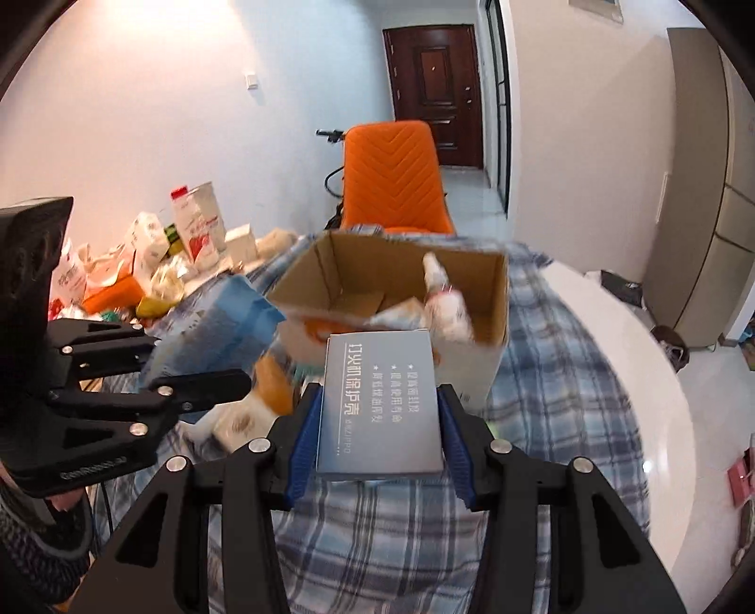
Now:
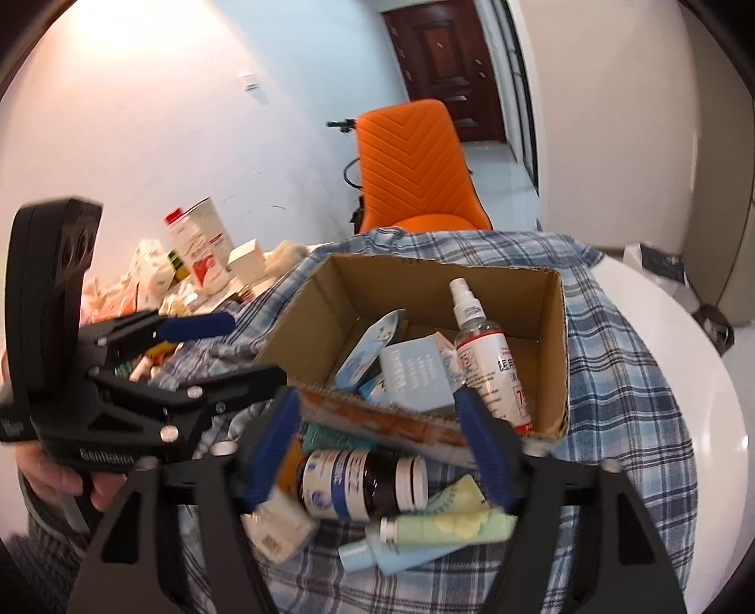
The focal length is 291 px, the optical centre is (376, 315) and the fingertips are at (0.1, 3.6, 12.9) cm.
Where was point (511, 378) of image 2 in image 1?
[466, 324]
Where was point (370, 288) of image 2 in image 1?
[355, 264]
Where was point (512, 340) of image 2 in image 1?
[469, 305]
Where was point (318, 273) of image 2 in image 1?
[316, 244]
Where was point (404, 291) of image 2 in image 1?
[383, 269]
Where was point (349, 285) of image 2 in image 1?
[339, 259]
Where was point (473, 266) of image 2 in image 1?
[441, 249]
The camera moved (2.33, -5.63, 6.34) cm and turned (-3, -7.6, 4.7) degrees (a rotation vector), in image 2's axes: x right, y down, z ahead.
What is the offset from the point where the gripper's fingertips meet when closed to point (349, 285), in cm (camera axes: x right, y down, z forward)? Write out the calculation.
Match in image 1: (339, 259)
Lens distortion: small
Without the rotation = (339, 259) rotated by (3, 7.6, -4.7) degrees = (372, 245)
Parallax in y = 245 − 285 = -40 px
Pixels from centre = 245 − 315 = -70 px
Depth = (focal length × move down − pixels from centre × move ahead) / parallax = (291 × (-5.63) − (-70) × 6.34) / (-40) = (-1638.33 − (-443.8)) / (-40) = -1194.53 / (-40) = 29.9 cm
Right of the camera = (x − centre x) × depth / focal length = (349 − 376) × 29.9 / 291 = -2.8 cm
Down from the camera = (y − centre y) × depth / focal length = (285 − 315) × 29.9 / 291 = -3.1 cm
Offset = (right, down, depth) − fingertips = (-2.8, -3.1, 29.9) − (0.1, 3.6, 12.9) = (-2.9, -6.7, 17.0) cm
If I closed now, would that point be between the fingertips? no
